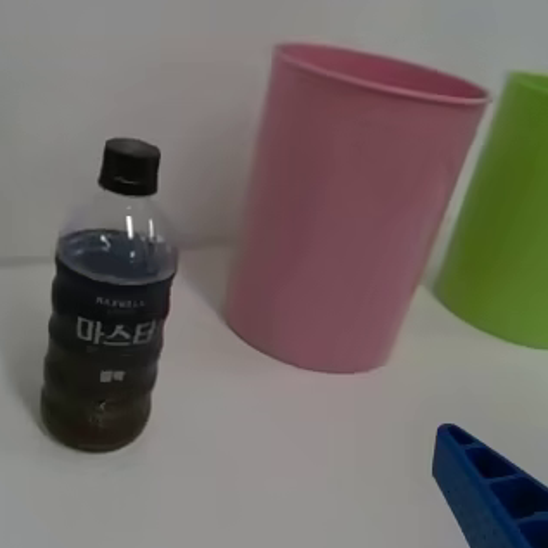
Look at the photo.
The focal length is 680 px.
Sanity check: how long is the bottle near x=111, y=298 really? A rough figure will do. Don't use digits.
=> Seven inches
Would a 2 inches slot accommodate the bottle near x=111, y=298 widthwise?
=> No
